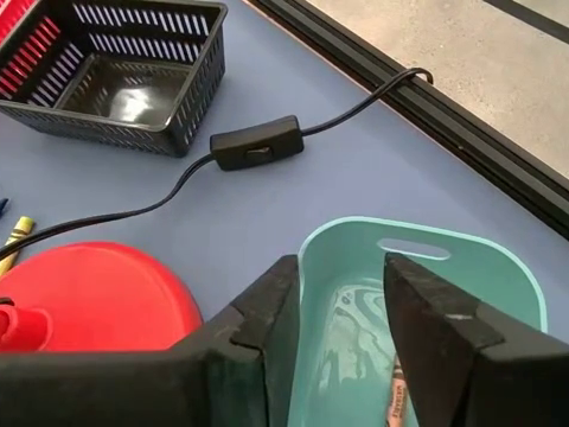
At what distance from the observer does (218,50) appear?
0.939 feet

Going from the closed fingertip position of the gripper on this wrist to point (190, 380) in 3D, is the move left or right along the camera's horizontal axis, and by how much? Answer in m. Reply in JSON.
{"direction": "left", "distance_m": 0.025}

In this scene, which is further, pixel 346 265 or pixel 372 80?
pixel 372 80

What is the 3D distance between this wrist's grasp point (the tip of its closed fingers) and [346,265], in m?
0.098

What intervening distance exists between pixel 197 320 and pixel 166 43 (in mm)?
221

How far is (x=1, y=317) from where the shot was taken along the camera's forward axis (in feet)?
0.628

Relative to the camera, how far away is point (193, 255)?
25.0cm

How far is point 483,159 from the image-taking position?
23.4cm

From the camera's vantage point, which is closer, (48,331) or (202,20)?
(48,331)

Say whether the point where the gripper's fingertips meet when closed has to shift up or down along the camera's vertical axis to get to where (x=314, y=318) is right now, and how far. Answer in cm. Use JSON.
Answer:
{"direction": "down", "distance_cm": 3.7}

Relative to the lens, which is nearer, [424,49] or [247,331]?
[247,331]

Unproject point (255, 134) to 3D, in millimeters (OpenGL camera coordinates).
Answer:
(-18, 51, -251)

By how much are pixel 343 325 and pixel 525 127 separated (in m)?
1.238

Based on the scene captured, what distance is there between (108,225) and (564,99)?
4.681ft

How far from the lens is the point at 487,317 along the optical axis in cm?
6.6

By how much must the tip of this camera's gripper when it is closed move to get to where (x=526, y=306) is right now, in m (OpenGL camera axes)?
(0.086, -0.021, -0.048)

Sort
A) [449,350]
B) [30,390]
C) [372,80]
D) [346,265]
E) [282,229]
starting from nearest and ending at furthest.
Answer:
[30,390] → [449,350] → [346,265] → [282,229] → [372,80]

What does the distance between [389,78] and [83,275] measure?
0.231m

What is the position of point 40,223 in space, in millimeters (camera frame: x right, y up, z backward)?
(-170, -7, -278)

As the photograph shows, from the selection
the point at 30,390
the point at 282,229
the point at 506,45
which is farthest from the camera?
the point at 506,45

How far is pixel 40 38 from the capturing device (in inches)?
11.93

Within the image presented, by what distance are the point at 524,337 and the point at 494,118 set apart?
1340 mm

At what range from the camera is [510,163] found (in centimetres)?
22.6

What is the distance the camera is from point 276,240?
0.246 meters

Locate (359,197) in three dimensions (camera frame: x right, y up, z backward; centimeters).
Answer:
(4.9, 1.0, -24.9)

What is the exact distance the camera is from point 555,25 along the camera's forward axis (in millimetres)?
1328

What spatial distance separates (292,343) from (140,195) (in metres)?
0.219
